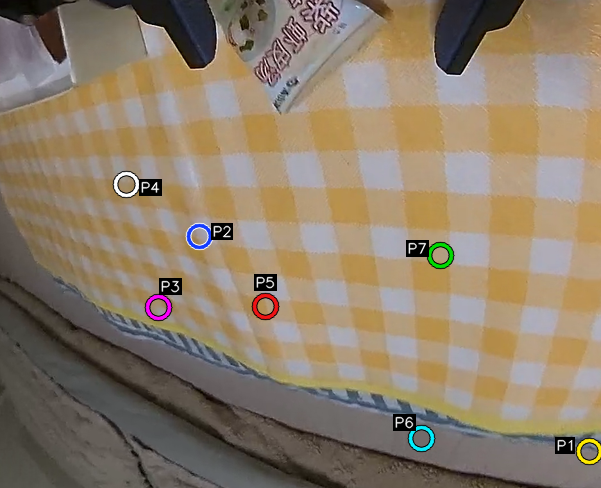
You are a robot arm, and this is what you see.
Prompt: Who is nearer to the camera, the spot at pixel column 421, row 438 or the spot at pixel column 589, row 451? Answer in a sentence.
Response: That's the spot at pixel column 589, row 451.

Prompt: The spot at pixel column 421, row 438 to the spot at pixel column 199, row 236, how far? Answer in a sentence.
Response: The distance is about 10.1 inches.

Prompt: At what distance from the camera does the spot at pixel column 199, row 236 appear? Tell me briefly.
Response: Somewhere near 9.4 inches.

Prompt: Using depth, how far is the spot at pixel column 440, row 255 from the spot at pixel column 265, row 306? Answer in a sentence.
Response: They're about 4.8 inches apart.

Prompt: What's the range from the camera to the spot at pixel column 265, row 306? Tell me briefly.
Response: Depth: 9.8 inches.

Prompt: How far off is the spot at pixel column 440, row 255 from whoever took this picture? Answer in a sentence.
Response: It's about 6.5 inches away.

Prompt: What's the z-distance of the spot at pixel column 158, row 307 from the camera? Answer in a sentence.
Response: Its depth is about 13.3 inches.

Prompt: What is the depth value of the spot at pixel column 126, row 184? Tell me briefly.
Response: About 9.8 inches.

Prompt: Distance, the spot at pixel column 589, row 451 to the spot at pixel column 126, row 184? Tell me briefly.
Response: Around 15.4 inches.

